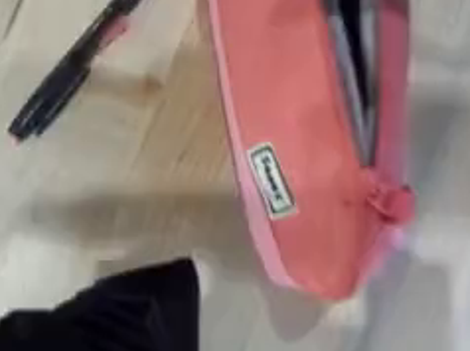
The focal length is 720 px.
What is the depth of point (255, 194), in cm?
35.6
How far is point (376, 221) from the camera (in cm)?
30.4
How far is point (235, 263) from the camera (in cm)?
38.9
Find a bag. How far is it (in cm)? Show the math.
Pixel: (271, 182)
Edge pixels: (222, 86), (405, 74)
Apparent size = √((405 - 222)² + (86 - 74)²) = 183 px
True size ≈ 8.3 cm
Distance = focal length · true size / apparent size = 720 · 8.3 / 183 = 32.7 cm
